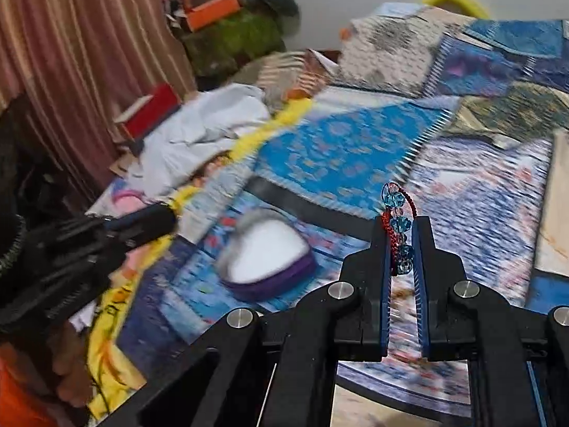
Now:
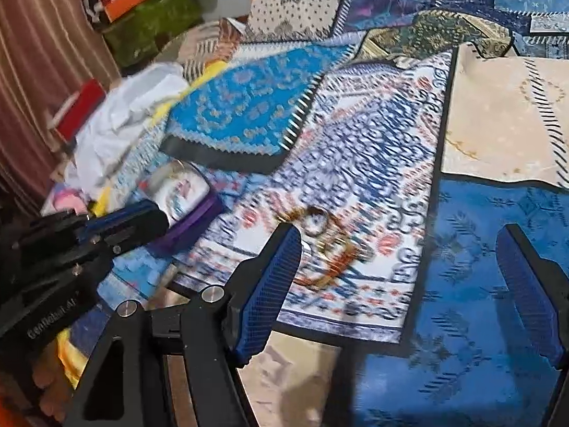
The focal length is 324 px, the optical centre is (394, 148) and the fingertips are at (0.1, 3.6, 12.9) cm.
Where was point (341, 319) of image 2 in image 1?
[439, 397]
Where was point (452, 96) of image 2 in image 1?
[550, 190]
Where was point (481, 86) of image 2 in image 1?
out of view
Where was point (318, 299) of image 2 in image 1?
[418, 377]
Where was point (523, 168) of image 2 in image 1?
out of view
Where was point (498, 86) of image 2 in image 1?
out of view
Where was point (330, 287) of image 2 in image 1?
[429, 367]
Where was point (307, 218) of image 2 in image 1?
[409, 298]
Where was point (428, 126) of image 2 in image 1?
[528, 220]
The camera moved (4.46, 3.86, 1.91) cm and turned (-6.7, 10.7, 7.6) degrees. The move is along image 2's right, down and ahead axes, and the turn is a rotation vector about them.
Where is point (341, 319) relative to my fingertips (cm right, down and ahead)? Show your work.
Same point in image 1: (439, 397)
Lens distortion: too large to triangulate
Depth ≈ 15.4 cm
Right of the camera ≈ -2.9 cm
Down from the camera ≈ 9.2 cm
Offset = (right, down, depth) - fingertips = (-2.9, 9.2, 15.4) - (0.1, 3.6, 12.9) = (-3.0, 5.6, 2.5) cm
Is that point where the fingertips would close? no
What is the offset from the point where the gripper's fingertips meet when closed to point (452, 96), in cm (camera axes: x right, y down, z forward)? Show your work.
Same point in image 1: (550, 190)
Lens distortion: too large to triangulate
Depth ≈ 31.0 cm
Right of the camera = (x - centre x) * depth / focal length = (452 - 394) * 31.0 / 324 = 5.5 cm
Down from the camera = (y - centre y) * depth / focal length = (96 - 148) * 31.0 / 324 = -5.0 cm
Offset = (right, down, depth) - fingertips = (5.5, -5.0, 31.0) - (0.1, 3.6, 12.9) = (5.4, -8.6, 18.1) cm
Is that point where the fingertips would close? no
